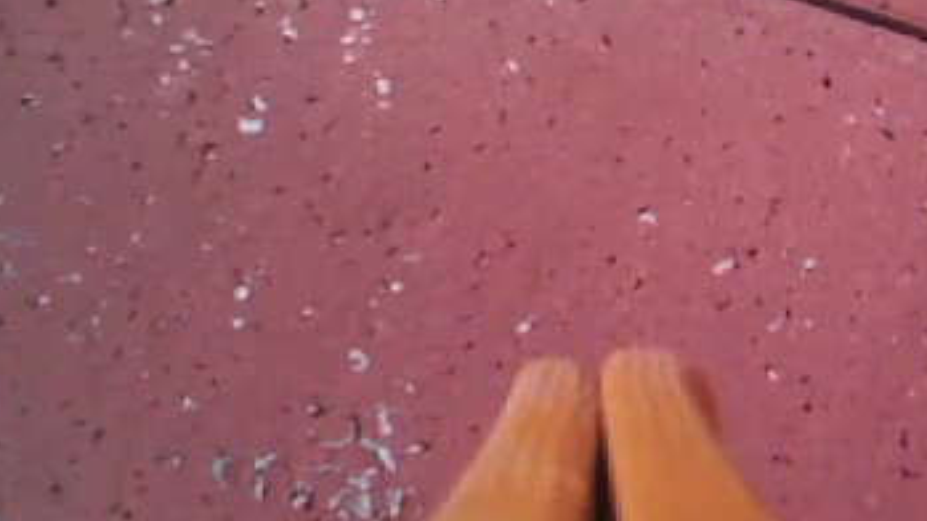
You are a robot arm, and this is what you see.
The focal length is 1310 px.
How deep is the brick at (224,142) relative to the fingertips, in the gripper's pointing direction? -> 9.6 cm from the fingertips.
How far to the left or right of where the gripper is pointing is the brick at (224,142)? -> I'd say 6.1 cm to the left.
